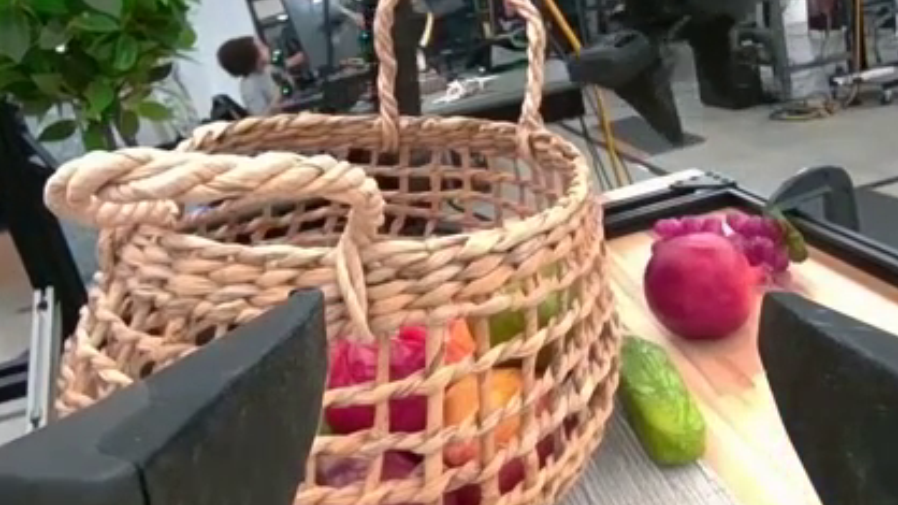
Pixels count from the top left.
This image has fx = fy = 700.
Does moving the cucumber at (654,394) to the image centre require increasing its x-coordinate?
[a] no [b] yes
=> a
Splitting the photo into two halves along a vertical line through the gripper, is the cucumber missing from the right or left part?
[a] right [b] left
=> b
